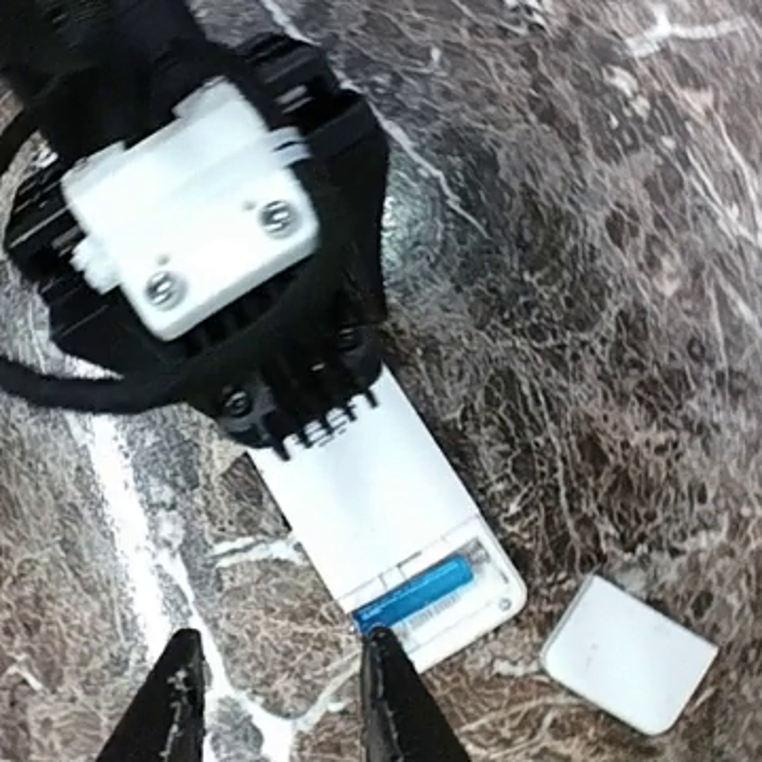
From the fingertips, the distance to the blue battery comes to 13.5 cm.
